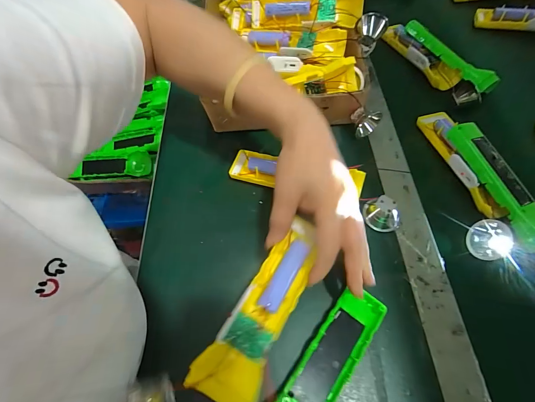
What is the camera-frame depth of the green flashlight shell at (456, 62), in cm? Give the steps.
Edges: (411, 20), (493, 88)
Physical span parallel to the image plane ≈ 16.8 cm
Span in the image = sqrt((493 - 411)^2 + (88 - 20)^2) = 107 px
Focal length ≈ 290 px
Depth = focal length * physical span / span in the image = 290 * 16.8 / 107 = 45.5 cm
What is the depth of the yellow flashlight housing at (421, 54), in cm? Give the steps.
Edges: (386, 29), (454, 86)
Physical span parallel to the image plane ≈ 14.6 cm
Span in the image = sqrt((454 - 386)^2 + (86 - 29)^2) = 89 px
Depth = focal length * physical span / span in the image = 290 * 14.6 / 89 = 47.6 cm
